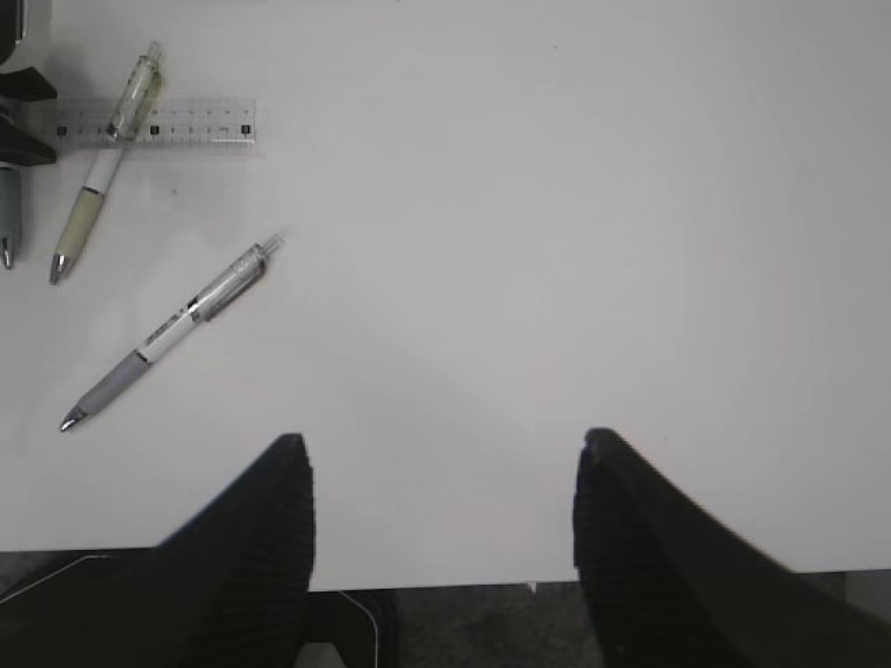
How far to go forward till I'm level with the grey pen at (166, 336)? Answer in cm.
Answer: about 23.1 cm
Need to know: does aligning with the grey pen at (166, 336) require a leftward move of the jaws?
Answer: yes
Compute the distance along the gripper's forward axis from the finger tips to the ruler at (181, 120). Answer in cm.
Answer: about 31.0 cm
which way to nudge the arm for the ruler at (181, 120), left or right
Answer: left
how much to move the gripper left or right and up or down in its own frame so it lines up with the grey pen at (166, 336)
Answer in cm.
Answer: left 14.3 cm / down 9.2 cm
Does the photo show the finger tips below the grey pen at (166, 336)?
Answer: yes
